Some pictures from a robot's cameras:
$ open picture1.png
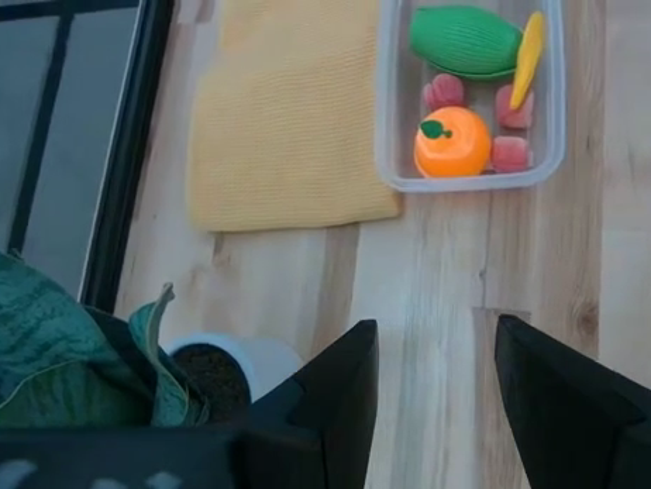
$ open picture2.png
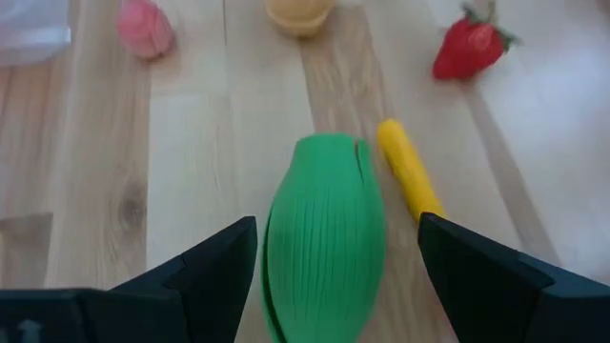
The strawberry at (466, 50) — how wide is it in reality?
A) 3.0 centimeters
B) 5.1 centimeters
A)
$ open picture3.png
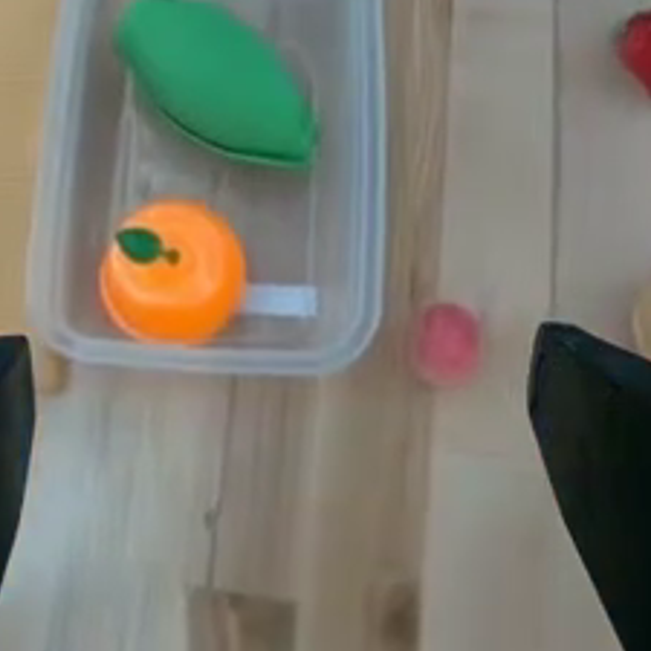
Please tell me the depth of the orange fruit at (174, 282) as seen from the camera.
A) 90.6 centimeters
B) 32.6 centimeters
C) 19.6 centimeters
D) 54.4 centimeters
B)
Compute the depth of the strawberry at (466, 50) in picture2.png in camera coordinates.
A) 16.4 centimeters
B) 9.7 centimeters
A)
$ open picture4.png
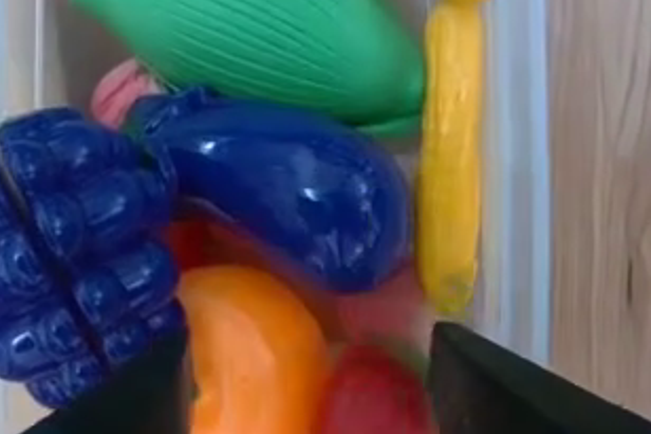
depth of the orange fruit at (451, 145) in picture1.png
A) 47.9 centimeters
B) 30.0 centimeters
B)
